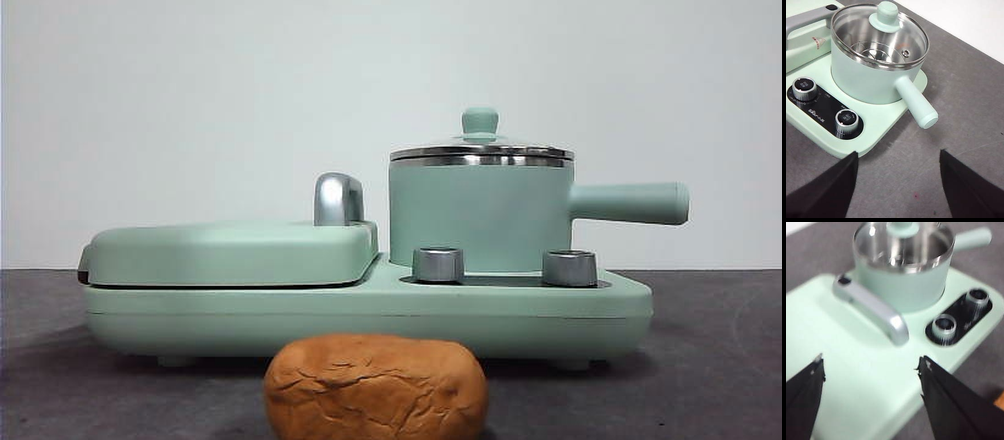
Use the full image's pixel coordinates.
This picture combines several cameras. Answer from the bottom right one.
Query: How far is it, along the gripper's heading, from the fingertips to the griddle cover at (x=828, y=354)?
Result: I'd say 7.2 in.
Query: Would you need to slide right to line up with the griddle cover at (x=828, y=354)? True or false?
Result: false
